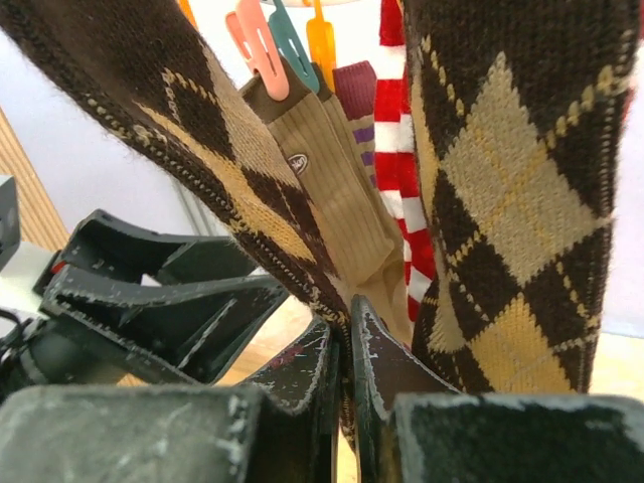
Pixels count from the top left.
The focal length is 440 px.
Camera-to-spot at pixel 295,146 range? Report lengths in cm.
23 centimeters.
Which object lies further away from the lens, the spot at pixel 14,299 or the spot at pixel 23,237?
Looks like the spot at pixel 23,237.
distance camera the spot at pixel 285,327
Report lengths in cm.
Around 70 centimeters.
Is it the spot at pixel 291,399 or the spot at pixel 99,311 that's farther from the camera?
The spot at pixel 99,311, by depth.
distance from the spot at pixel 285,327 to the spot at pixel 295,146? Report lengths in cm.
Roughly 51 centimeters.
